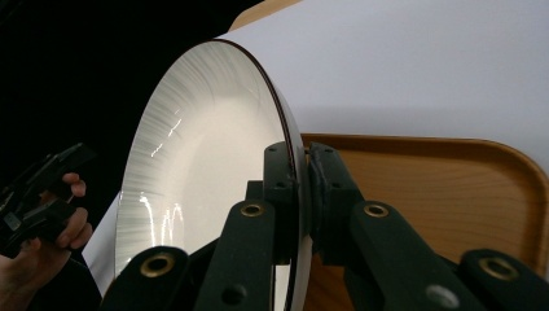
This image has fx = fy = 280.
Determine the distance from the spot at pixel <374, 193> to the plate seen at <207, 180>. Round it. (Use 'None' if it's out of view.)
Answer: Around 11 cm.
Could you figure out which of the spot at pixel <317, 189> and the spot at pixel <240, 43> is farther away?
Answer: The spot at pixel <240, 43>.
